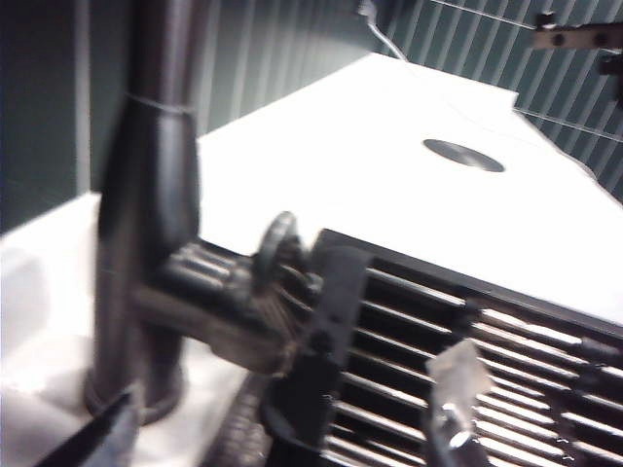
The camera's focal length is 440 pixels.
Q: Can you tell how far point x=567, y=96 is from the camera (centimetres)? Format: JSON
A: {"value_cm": 174.9}
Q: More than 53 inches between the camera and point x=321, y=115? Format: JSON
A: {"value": false}
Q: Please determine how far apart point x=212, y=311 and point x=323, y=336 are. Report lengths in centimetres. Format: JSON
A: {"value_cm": 13.0}
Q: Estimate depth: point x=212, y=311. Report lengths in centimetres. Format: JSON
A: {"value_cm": 16.1}
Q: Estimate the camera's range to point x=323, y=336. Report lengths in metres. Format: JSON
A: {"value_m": 0.279}
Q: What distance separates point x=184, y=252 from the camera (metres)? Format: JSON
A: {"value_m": 0.169}
